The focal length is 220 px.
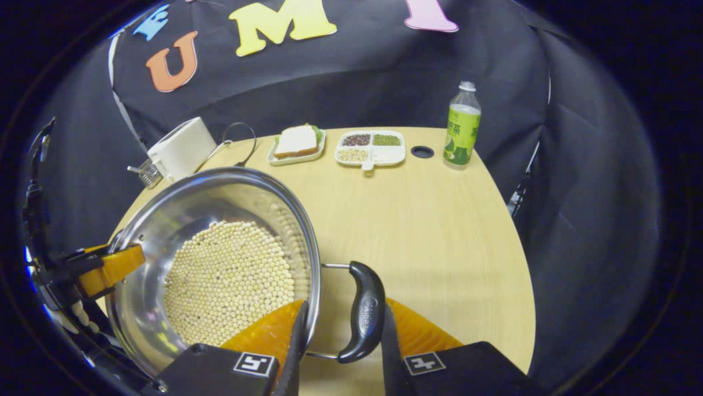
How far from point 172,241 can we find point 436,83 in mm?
804

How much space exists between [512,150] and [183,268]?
3.353ft

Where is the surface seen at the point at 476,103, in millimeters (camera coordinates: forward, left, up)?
(313, -229, 201)

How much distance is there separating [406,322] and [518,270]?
0.865 ft

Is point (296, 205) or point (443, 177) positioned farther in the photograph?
point (443, 177)

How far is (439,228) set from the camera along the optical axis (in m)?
0.321

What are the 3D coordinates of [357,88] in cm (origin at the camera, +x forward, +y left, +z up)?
(63.8, -2.5, 41.6)

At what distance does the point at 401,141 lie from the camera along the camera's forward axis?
0.520 meters

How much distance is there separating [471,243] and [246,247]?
1.022 ft

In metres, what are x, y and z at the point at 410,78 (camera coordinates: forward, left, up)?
(0.584, -0.196, 0.444)

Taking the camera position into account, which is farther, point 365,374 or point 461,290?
point 461,290

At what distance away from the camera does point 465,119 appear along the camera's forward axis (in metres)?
0.330

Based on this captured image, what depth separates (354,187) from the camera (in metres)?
0.427

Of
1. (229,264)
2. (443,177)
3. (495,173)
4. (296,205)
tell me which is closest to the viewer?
(296,205)

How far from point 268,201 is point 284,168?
345 millimetres

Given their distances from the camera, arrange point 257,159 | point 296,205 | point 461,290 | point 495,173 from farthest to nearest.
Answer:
point 495,173
point 257,159
point 461,290
point 296,205

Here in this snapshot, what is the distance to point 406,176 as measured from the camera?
1.418 feet

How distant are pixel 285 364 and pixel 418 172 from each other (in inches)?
17.03

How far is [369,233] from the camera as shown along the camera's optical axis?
1.098 feet

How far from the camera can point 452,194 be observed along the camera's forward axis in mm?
374

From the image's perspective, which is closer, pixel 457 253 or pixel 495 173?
pixel 457 253

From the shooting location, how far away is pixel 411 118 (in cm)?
69.6

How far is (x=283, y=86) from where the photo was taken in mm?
642
